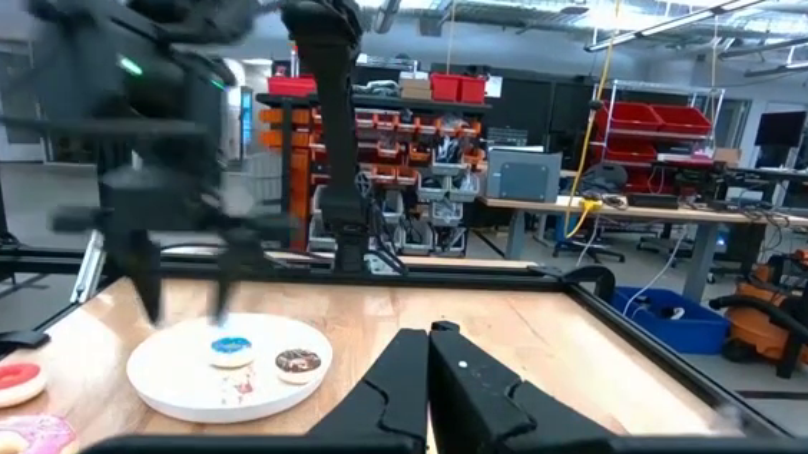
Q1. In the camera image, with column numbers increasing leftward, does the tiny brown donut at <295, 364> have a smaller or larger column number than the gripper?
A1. Larger

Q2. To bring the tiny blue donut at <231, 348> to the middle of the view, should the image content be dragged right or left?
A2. Right

